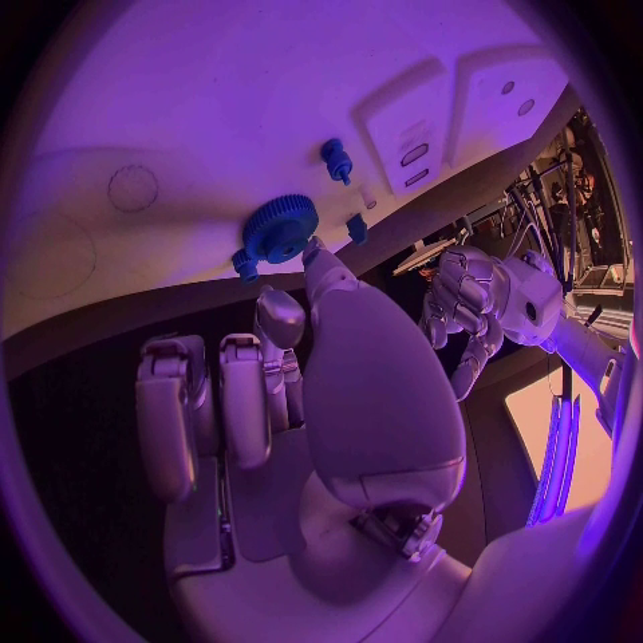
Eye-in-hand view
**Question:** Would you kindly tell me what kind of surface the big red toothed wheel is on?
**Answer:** The big toothed wheel is actually blue, and it is on a pale tabletop.

**Question:** How far is the blue gear located at [279, 228] from where the picture was taken in cm?
**Answer:** Close to 11.6 cm.

**Question:** Distance between the point at [229, 189] and the blue gear located at [279, 228] please
[cm]
**Answer:** Best guess: 4.2 cm.

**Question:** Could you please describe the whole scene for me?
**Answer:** A robotic hand with smooth, silvery fingers reaches towards a pale tabletop, where a large blue gear and a few smaller blue parts are lying. A second robotic hand is visible on the right, with a cluttered, dim area behind it. Purple light tints much of the view.

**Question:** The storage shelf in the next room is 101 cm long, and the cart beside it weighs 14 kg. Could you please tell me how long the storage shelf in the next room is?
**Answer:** The storage shelf in the next room is 101 cm long.

